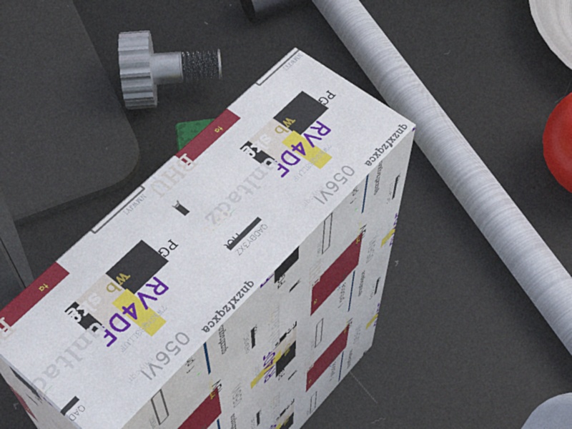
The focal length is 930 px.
the point at (440, 56) camera range ... 24.7 inches
the bolt at (157, 68) depth (from camera) ... 22.8 inches
distance from camera to the point at (513, 372) ... 20.0 inches
depth reading for the point at (131, 175) ... 22.4 inches
